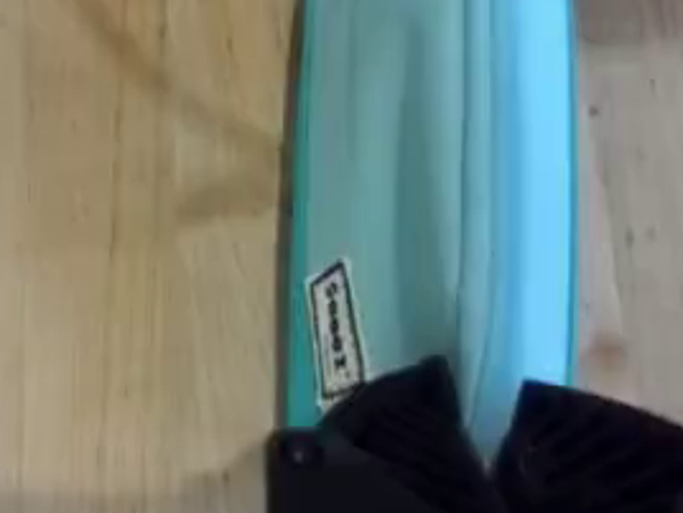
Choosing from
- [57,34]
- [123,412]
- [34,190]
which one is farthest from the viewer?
[57,34]

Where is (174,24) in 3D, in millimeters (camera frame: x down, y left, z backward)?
(-77, 56, -312)

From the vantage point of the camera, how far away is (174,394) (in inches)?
10.51

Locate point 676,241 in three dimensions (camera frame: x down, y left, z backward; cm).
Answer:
(-0.4, -10.6, -31.1)

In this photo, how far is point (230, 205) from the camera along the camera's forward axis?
0.292 meters

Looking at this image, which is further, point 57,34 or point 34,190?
point 57,34

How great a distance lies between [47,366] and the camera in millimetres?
264

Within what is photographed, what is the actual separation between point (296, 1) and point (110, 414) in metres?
0.153

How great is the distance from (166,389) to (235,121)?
0.298ft

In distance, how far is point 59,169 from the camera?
287 mm

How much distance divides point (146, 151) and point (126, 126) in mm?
11

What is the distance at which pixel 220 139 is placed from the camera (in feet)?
0.982

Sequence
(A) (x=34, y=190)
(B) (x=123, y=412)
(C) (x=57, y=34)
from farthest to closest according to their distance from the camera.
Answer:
(C) (x=57, y=34) → (A) (x=34, y=190) → (B) (x=123, y=412)

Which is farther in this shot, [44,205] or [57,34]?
[57,34]

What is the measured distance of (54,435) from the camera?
257 millimetres

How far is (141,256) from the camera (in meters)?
0.281

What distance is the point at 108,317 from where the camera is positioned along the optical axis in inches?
10.72

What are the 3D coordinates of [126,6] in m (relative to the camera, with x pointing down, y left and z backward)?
(-0.083, 0.072, -0.312)

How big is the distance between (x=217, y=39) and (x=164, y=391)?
120mm

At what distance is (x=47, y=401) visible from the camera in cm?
26.0

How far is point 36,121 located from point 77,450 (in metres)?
0.107

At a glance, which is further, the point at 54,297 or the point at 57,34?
the point at 57,34
